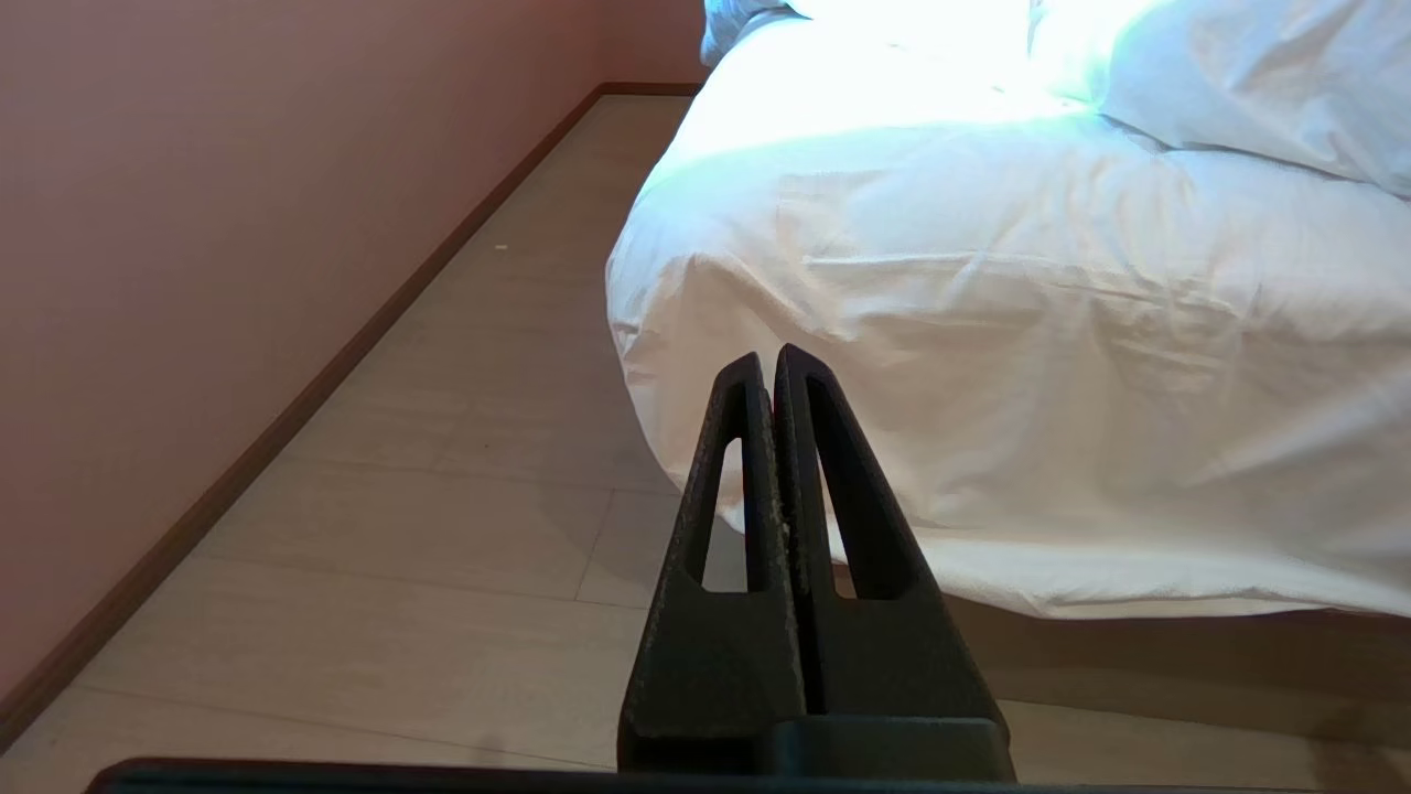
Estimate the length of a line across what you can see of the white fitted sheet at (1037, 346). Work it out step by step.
Real span ≈ 37.2 cm
Edge pixels: (962, 596), (1105, 122)
Apparent span = √((1105 - 962)² + (596 - 122)²) = 495 px
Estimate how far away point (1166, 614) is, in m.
0.521
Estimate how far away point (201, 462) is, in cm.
95.1
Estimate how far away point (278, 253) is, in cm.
105.0
